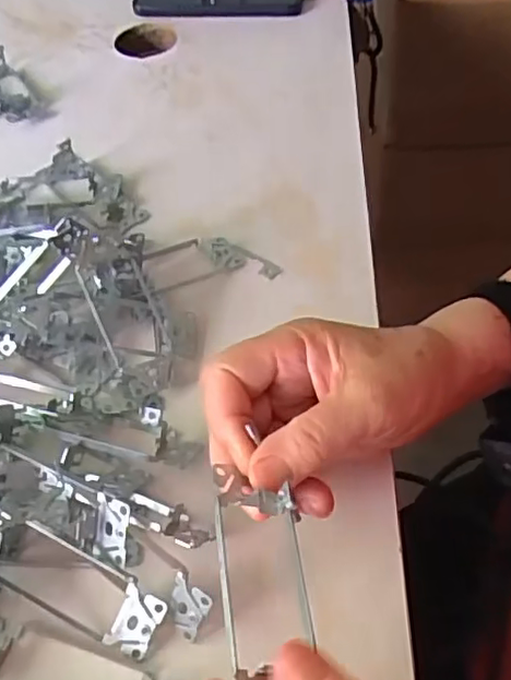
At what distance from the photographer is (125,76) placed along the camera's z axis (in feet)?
1.966

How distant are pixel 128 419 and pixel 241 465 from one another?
11.6 cm

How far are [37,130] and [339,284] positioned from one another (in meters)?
0.290

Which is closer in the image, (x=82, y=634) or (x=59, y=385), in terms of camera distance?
(x=82, y=634)

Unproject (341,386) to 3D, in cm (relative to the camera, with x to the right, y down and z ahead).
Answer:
(4.0, 2.2, 29.7)

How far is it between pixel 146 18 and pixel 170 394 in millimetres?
434

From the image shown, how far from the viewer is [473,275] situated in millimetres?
1153

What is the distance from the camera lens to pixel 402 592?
0.312 meters

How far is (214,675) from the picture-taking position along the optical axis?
291 mm

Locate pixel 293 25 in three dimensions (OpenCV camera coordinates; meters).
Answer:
(0.037, -0.297, 0.634)

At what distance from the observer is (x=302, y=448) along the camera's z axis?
27.8cm

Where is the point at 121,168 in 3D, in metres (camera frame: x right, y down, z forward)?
(-0.103, -0.132, 0.517)

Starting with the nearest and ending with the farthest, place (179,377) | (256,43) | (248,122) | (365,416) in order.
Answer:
(365,416)
(179,377)
(248,122)
(256,43)

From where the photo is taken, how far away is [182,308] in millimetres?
416

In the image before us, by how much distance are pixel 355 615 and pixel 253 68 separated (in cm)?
47.7

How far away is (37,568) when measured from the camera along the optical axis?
330 millimetres

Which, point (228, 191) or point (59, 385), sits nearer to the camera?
point (59, 385)

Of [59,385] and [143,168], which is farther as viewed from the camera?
[143,168]

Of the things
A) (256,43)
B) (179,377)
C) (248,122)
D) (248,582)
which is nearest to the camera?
(248,582)

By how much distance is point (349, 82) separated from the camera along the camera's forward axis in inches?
23.46

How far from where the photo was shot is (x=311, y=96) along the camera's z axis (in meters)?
0.564

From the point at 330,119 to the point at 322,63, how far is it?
0.098 meters

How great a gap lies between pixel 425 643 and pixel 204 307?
239 mm
